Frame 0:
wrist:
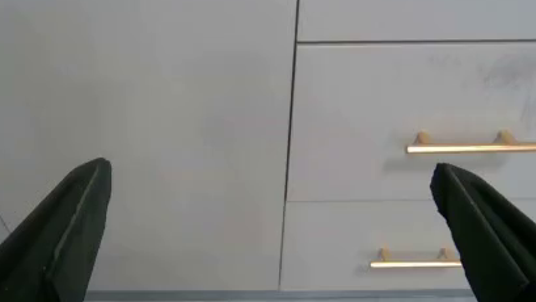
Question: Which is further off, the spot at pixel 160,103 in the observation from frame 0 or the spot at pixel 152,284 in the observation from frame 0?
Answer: the spot at pixel 152,284 in the observation from frame 0

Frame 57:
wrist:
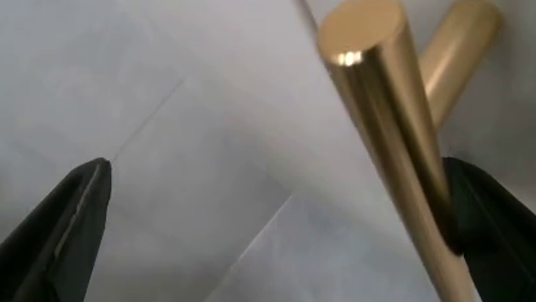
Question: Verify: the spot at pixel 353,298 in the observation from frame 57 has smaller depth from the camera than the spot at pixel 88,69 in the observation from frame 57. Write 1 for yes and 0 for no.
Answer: 0

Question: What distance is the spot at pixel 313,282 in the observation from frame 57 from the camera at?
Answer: 79.9 centimetres

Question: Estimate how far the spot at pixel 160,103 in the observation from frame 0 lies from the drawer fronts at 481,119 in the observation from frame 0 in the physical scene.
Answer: 38.3 centimetres

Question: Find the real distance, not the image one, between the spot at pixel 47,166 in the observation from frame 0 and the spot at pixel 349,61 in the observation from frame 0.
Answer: 40.6 centimetres

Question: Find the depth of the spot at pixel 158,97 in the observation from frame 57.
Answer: 62.8 centimetres

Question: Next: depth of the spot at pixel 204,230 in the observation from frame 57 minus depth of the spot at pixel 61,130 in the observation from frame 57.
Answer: 23.3 centimetres

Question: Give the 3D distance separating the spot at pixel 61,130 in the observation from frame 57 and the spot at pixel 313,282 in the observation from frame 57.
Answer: 51.4 centimetres

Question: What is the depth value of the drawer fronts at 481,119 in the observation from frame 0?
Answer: 53.3 centimetres

